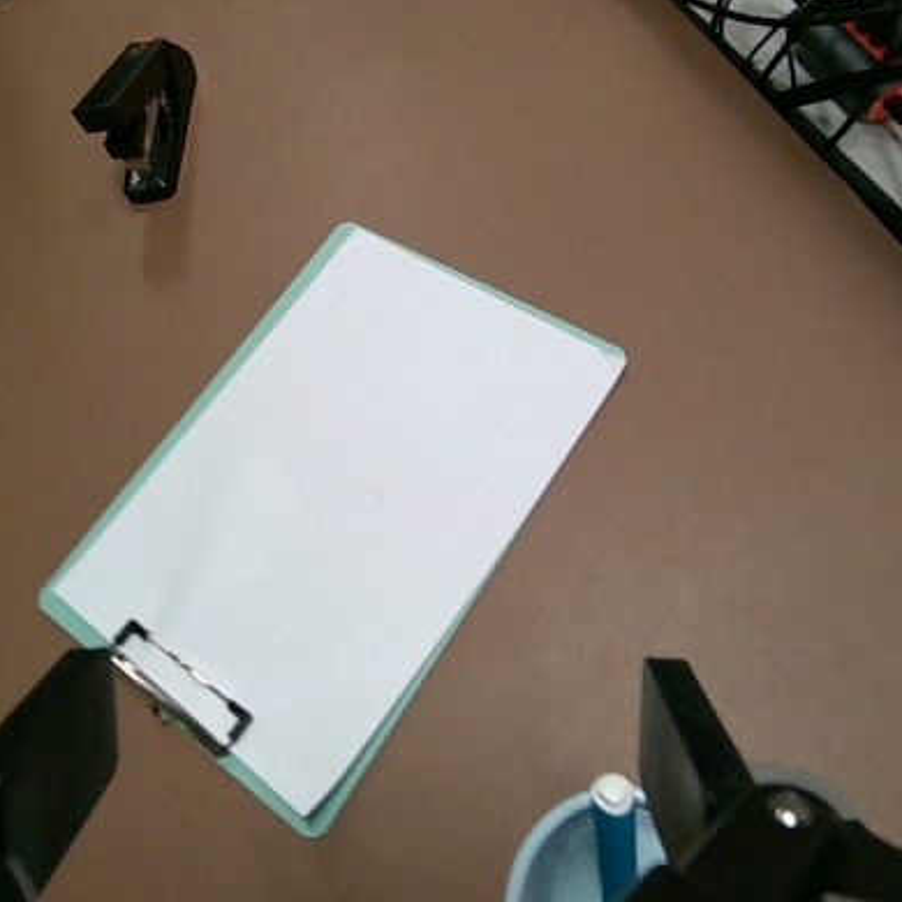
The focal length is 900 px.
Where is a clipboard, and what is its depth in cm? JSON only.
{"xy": [287, 565], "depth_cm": 50.1}
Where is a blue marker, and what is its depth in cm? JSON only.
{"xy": [611, 792], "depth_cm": 31.1}
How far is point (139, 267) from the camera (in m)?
0.636
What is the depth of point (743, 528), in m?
0.462
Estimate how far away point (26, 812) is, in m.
0.116
